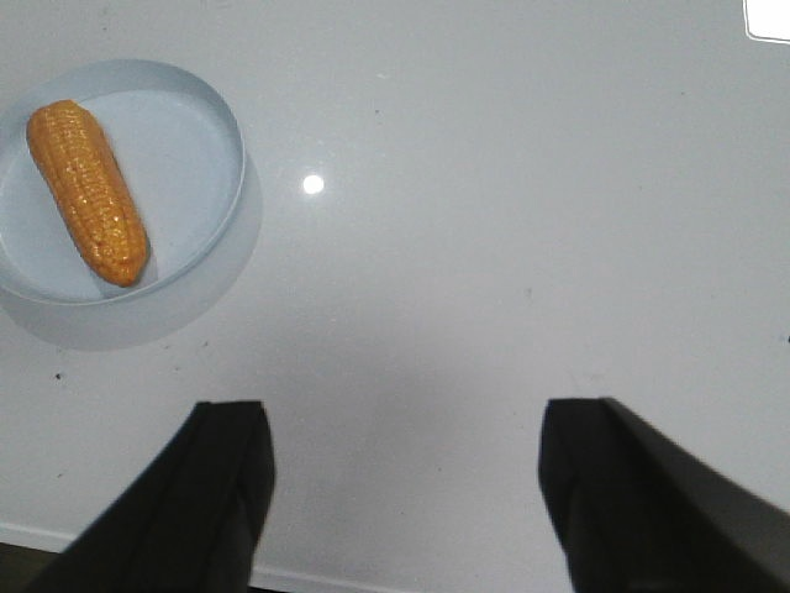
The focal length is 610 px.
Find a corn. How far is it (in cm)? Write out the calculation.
Pixel: (69, 147)
Opposite edges: (48, 105), (134, 280)
Span in the image = √((134 − 48)² + (280 − 105)²) = 195 px
Actual span ≈ 12.6 cm
Distance = focal length × actual span / span in the image = 610 × 12.6 / 195 = 39.4 cm
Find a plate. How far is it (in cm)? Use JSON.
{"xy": [170, 129], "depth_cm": 42.8}
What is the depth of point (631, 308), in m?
0.367
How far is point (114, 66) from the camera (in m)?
0.429
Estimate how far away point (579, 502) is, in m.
0.089
